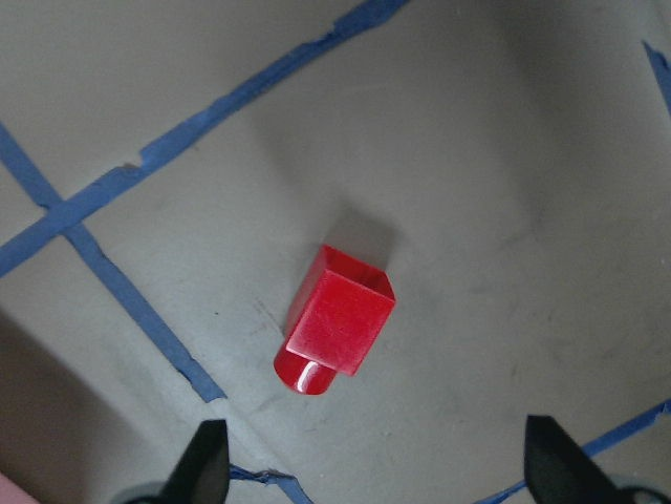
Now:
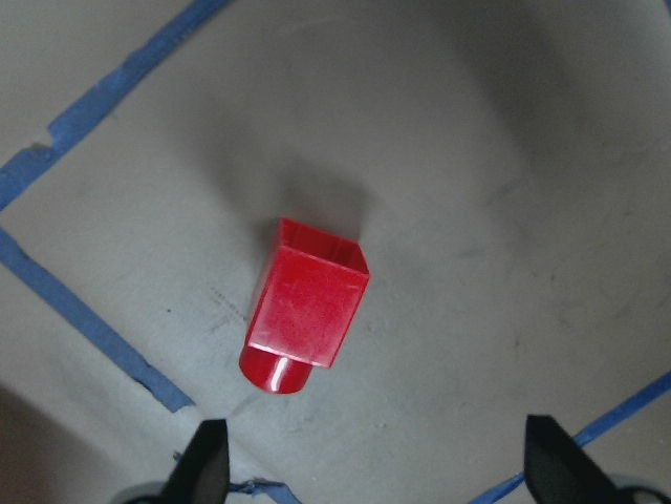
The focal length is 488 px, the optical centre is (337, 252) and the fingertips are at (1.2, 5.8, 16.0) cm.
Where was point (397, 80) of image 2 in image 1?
[432, 140]
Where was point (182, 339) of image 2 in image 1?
[224, 339]
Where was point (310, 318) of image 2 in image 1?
[342, 332]
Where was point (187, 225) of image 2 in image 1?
[242, 243]
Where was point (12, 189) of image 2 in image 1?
[101, 198]
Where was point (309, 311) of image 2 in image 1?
[342, 326]
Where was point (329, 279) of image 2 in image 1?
[362, 301]
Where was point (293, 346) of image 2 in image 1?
[324, 354]
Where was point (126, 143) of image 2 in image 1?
[202, 170]
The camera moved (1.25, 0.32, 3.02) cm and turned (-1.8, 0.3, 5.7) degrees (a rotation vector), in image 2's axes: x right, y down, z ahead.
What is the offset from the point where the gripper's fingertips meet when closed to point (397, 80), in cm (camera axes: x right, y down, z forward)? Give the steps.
Same point in image 1: (432, 140)
Lens distortion: small
Corrected for the turn = (432, 140) rotated by (1.8, -0.3, -5.7) degrees = (418, 115)
Parallax in y = 115 − 80 = 35 px
Pixels from centre = 115 − 252 = -137 px
Depth = (focal length × move down − pixels from centre × move ahead) ÷ parallax = (488 × 0.32 − (-137) × 3.02) ÷ 35 = (156.16 − (-413.74)) ÷ 35 = 569.9 ÷ 35 = 16.3 cm
Right of the camera = (x − centre x) × depth ÷ focal length = (397 − 337) × 16.3 ÷ 488 = 2.0 cm
Down from the camera = (y − centre y) × depth ÷ focal length = (80 − 252) × 16.3 ÷ 488 = -5.7 cm
Offset = (right, down, depth) − fingertips = (2.0, -5.7, 16.3) − (1.2, 5.8, 16.0) = (0.8, -11.5, 0.3) cm
Is that point where the fingertips would close? no
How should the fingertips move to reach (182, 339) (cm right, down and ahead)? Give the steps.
Same point in image 1: (224, 339)
Lens distortion: small
Corrected for the turn = (224, 339) rotated by (1.8, -0.3, -5.7) degrees = (230, 334)
Parallax in x = 230 − 182 = 48 px
Pixels from centre = 230 − 337 = -107 px
Depth = (focal length × move right − pixels from centre × move ahead) ÷ parallax = (488 × 1.25 − (-107) × 3.02) ÷ 48 = (610 − (-323.14)) ÷ 48 = 933.14 ÷ 48 = 19.4 cm
Right of the camera = (x − centre x) × depth ÷ focal length = (182 − 337) × 19.4 ÷ 488 = -6.2 cm
Down from the camera = (y − centre y) × depth ÷ focal length = (339 − 252) × 19.4 ÷ 488 = 3.5 cm
Offset = (right, down, depth) − fingertips = (-6.2, 3.5, 19.4) − (1.2, 5.8, 16.0) = (-7.4, -2.3, 3.4) cm
Is that point where the fingertips would close? no
